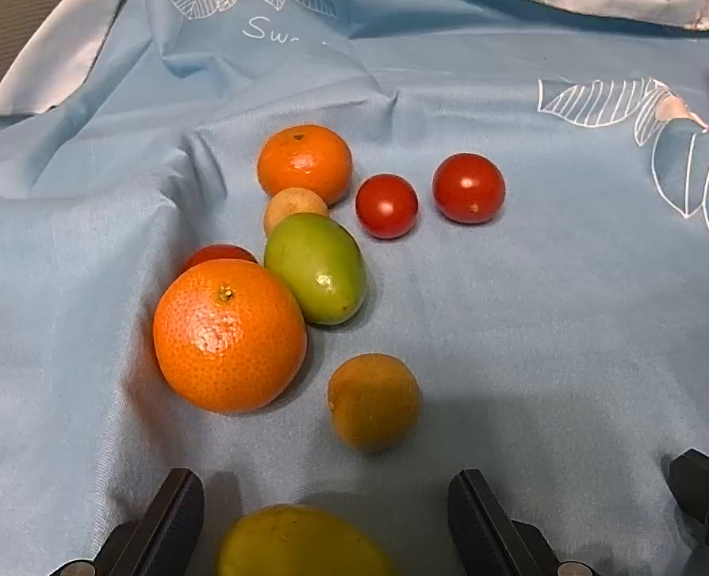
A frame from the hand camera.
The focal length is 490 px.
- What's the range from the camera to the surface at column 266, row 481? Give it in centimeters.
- 12.4 centimeters
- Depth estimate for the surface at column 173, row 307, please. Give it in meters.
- 0.126 meters
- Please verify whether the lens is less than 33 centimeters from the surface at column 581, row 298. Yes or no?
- yes
